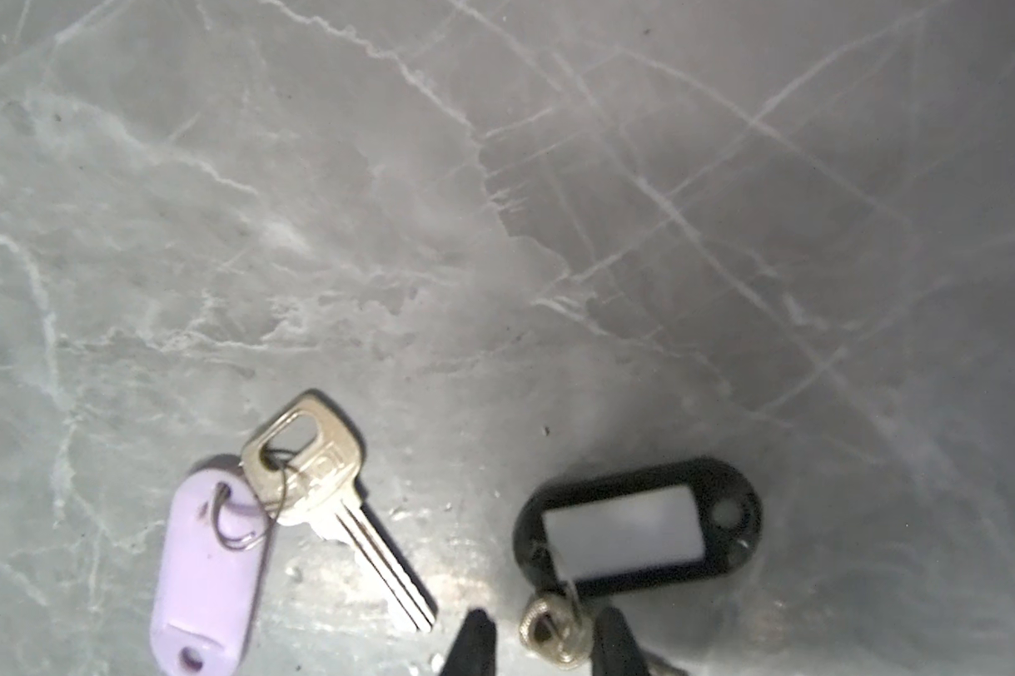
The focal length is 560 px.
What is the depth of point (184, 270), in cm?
12.0
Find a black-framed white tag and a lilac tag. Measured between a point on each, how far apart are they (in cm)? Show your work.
Black-framed white tag: at (638, 526), depth ≈ 10.9 cm
Lilac tag: at (209, 578), depth ≈ 12.2 cm
Offset across the image ≈ 9.2 cm
Depth offset = 12.2 − 10.9 = 1.3 cm
Straight-line distance = √(offset across the image² + depth offset²) = √(9.2² + 1.3²) = 9.3 cm
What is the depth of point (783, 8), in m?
0.101
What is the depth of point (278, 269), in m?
0.118
